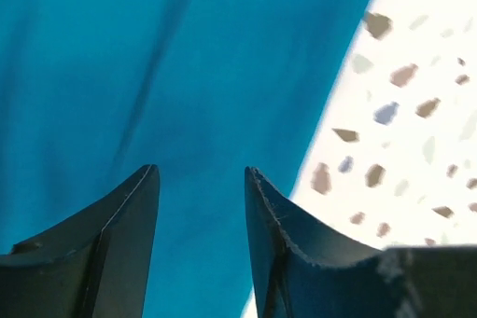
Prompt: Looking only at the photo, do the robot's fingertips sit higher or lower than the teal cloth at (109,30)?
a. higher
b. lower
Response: b

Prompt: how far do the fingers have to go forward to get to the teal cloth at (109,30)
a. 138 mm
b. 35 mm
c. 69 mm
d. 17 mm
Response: c

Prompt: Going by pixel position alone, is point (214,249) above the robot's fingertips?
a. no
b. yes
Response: a

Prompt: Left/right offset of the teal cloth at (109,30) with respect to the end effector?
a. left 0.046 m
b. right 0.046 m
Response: a

